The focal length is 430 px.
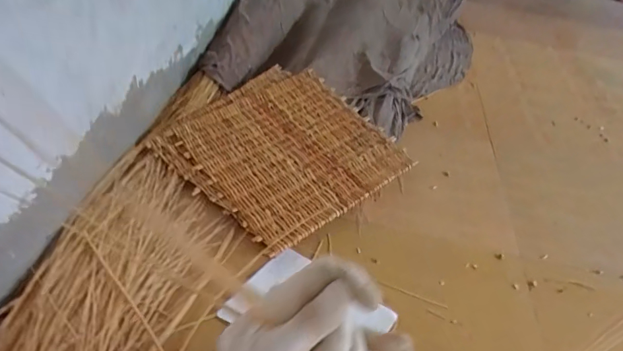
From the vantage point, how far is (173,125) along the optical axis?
1.355 meters

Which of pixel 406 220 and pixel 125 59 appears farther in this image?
pixel 406 220

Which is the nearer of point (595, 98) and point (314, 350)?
point (314, 350)

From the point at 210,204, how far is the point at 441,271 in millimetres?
664

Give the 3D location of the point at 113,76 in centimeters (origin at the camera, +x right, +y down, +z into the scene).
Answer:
(-51.8, -26.0, 111.7)

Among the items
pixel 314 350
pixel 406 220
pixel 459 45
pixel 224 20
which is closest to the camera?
pixel 314 350

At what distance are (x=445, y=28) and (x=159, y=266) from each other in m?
1.922

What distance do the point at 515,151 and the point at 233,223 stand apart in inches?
40.76

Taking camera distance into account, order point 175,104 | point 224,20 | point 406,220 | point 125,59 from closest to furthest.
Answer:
1. point 125,59
2. point 406,220
3. point 175,104
4. point 224,20

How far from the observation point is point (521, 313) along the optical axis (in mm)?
1077

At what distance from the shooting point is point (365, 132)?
141.3 cm

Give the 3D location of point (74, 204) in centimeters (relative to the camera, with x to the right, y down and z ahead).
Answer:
(-55.8, 6.8, 100.5)

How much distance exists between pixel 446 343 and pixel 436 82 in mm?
1238

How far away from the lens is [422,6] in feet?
7.142

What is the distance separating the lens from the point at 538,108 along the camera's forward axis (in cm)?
180.0

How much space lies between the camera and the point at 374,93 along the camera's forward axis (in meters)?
1.617

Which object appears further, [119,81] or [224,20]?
[224,20]

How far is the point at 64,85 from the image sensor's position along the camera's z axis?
0.905m

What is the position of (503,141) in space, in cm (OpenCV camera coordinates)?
(71.0, -12.5, 157.3)

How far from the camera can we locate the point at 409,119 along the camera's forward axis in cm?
167.2

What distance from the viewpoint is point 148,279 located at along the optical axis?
1.014m

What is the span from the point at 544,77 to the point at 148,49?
175.4 centimetres

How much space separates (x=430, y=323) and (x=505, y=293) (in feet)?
0.821
